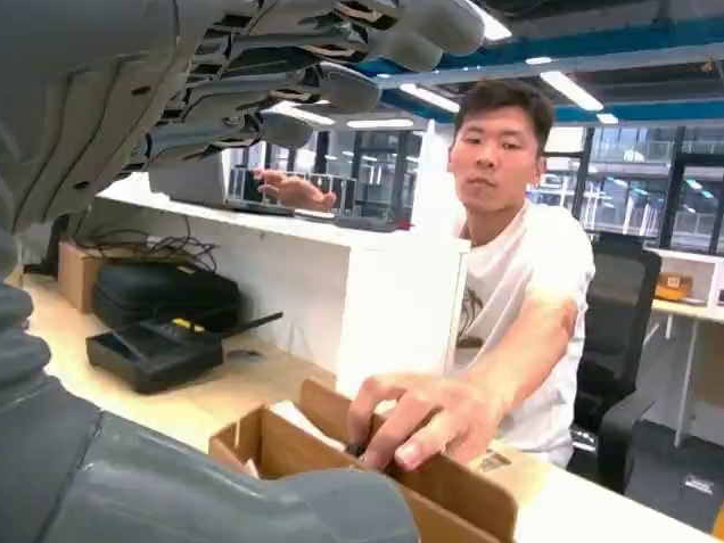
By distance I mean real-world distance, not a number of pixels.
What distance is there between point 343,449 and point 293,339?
1.814 feet

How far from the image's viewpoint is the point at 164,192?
0.845 metres

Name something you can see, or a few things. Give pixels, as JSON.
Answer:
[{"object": "box", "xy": [272, 449]}]

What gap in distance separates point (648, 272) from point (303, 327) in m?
0.884

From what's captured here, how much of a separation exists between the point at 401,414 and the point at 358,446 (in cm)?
4.3

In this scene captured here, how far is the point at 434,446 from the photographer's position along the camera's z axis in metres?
0.293

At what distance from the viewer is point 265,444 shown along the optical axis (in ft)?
1.215

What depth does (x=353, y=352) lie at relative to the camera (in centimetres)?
52.1

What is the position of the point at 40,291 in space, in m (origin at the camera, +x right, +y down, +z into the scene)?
(-0.700, 0.045, 1.072)

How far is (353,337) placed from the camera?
51.8 centimetres

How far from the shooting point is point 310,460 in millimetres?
334

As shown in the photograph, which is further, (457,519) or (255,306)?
(255,306)

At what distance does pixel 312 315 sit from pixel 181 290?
229 millimetres

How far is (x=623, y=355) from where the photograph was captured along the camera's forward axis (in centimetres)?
121.0

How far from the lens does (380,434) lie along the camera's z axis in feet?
1.033

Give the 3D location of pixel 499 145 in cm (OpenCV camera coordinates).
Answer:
(21.2, -19.5, 75.9)
